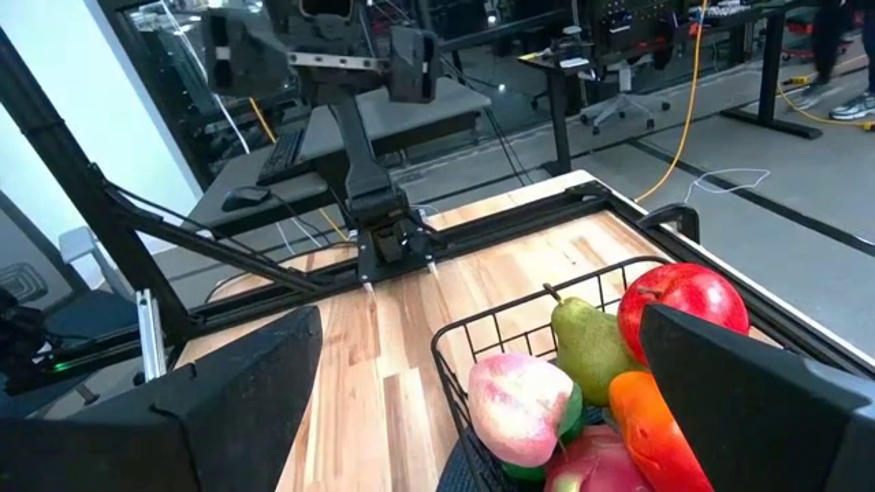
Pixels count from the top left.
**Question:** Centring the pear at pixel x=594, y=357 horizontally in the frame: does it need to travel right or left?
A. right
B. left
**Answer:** B

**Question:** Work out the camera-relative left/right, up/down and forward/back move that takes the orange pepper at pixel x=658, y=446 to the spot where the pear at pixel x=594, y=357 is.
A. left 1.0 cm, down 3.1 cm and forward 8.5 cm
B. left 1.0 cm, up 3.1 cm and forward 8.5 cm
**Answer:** B

